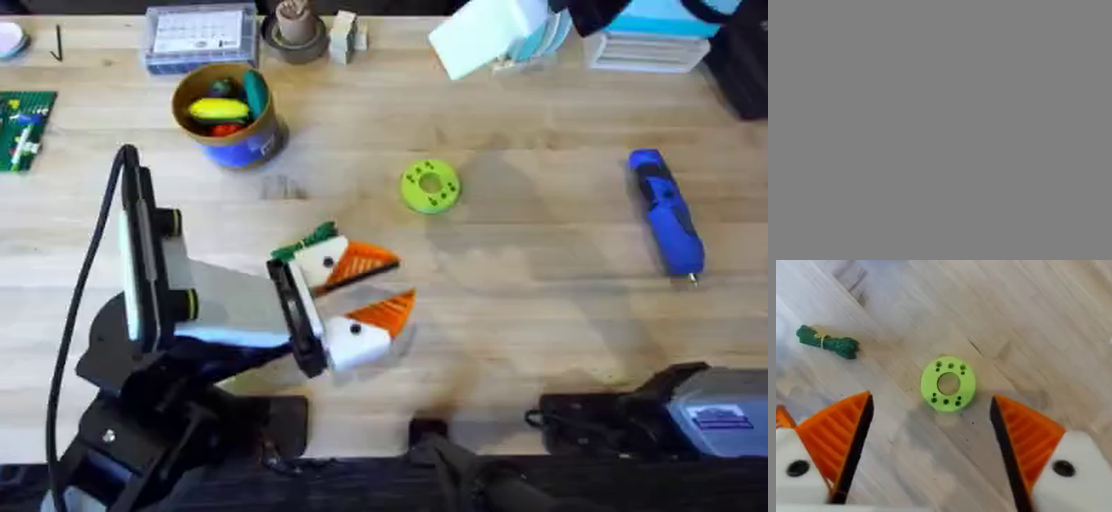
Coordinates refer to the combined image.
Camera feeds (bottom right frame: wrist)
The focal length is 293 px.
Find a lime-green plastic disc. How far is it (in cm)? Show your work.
Position in the image: (949, 383)
Opposite edges: (948, 356), (948, 411)
Size in the image = 411 − 356 = 55 px
True size ≈ 8.9 cm
Distance from the camera = focal length × true size ÷ size in the image = 293 × 8.9 ÷ 55 = 47.4 cm
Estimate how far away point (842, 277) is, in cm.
50.1
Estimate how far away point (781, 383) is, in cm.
50.6
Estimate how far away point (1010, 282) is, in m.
0.49
